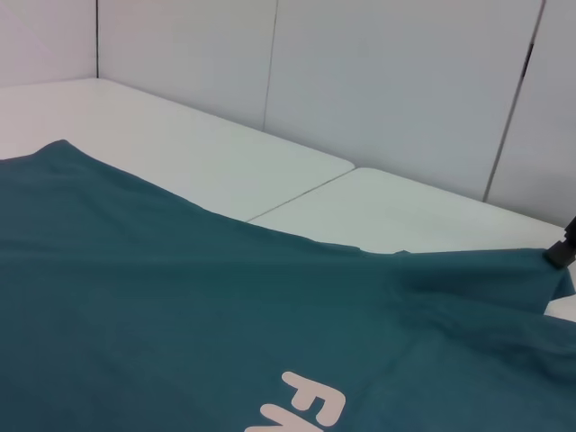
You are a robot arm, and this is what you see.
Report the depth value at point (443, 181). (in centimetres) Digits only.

82.0

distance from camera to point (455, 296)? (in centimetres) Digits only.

51.1

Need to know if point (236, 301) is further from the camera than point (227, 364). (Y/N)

Y

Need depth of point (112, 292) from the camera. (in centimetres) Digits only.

44.7

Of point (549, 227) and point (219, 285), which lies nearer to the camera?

point (219, 285)

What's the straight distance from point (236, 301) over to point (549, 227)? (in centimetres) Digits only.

47.3

